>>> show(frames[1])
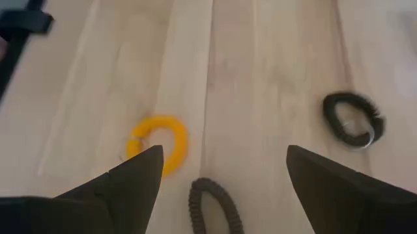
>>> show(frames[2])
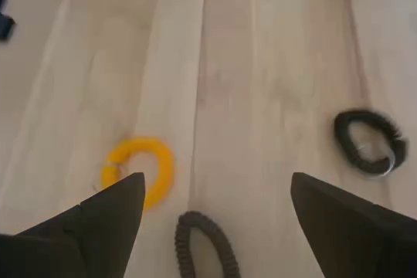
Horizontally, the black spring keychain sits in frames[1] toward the right.
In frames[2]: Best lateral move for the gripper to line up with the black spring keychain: right.
